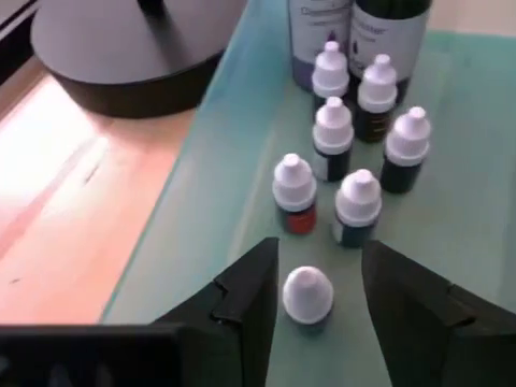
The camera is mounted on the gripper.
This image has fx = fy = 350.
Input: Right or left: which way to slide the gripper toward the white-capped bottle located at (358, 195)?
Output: From what I can see, right.
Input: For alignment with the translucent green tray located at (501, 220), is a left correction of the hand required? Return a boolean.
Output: false
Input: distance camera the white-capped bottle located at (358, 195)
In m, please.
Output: It's 0.131 meters away.
